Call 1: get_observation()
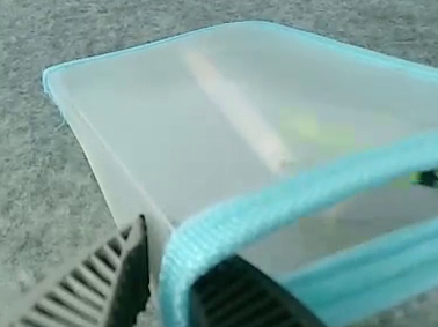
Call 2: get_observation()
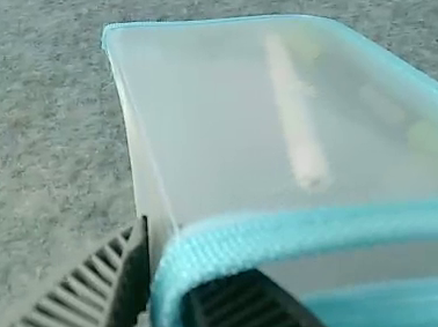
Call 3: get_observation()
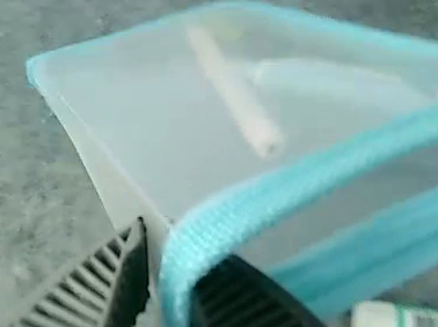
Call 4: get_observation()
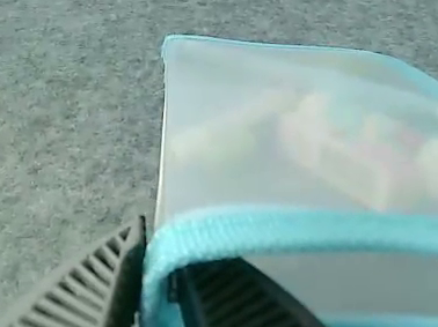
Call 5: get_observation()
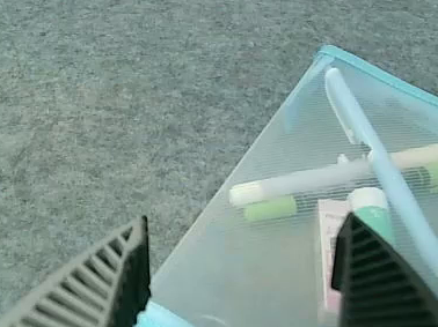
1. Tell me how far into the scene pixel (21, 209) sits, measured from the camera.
25.1 cm from the camera.
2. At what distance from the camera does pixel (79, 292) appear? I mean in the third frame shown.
Roughly 9.8 cm.
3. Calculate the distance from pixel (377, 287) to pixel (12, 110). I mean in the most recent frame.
It comes to 24.0 cm.
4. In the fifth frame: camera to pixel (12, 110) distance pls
It's 28.6 cm away.
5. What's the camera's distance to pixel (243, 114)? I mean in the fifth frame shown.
30.0 cm from the camera.
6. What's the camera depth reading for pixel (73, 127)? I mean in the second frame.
25.7 cm from the camera.
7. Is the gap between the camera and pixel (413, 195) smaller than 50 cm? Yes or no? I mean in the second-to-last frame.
yes
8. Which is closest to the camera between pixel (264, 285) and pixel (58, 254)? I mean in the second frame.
That would be pixel (264, 285).
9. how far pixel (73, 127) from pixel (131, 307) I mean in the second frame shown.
~16.7 cm
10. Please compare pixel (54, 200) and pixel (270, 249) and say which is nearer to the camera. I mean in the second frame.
The nearer one is pixel (270, 249).
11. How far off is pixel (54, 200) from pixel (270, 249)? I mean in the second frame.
I'd say 15.3 cm.
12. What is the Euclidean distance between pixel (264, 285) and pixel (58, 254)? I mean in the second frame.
The distance is about 13.7 cm.
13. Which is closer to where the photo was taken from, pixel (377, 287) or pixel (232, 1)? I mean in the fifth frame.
Looks like pixel (377, 287).
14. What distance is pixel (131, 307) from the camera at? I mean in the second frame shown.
Around 10.6 cm.
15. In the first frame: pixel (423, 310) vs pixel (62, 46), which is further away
Pixel (62, 46).
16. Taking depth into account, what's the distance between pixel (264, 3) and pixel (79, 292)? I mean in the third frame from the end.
Somewhere around 23.0 cm.
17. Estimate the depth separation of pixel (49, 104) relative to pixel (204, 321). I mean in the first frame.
Close to 17.7 cm.
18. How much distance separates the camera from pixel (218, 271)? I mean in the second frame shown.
10.4 cm or so.
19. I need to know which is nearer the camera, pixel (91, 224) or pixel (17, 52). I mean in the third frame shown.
Pixel (91, 224).
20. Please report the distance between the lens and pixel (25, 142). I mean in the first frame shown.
Estimated at 25.9 cm.
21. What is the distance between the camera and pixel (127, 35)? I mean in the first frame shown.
30.3 cm or so.
